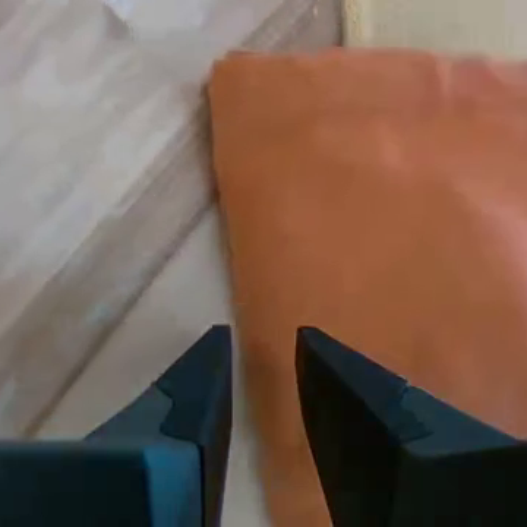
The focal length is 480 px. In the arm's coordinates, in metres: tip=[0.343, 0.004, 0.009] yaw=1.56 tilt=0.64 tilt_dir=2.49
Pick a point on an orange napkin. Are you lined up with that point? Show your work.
Orange napkin: pixel (391, 169)
Going straight down, the gripper lands at: (251, 350)
Gap right in the image: about 0.042 m
Gap up in the image: about 0.051 m
Image right, in the arm's axes = (cos(yaw), sin(yaw)) = (cos(1.56), sin(1.56)) = (0.011, 1.000)
Image up, in the arm's axes = (-sin(yaw), cos(yaw)) = (-1.000, 0.011)
Move = gap right * image right + gap up * image up = 0.042 * (0.011, 1.000) + 0.051 * (-1.000, 0.011) = (-0.051, 0.043) m
New position = tip + move = (0.343, 0.004) + (-0.051, 0.043) = (0.292, 0.047) m
Length of the move = sqrt((-0.051)^2 + 0.043^2) = 0.067 m
Lined up (within 0.02 m)? 0.067 >= 0.02, so no
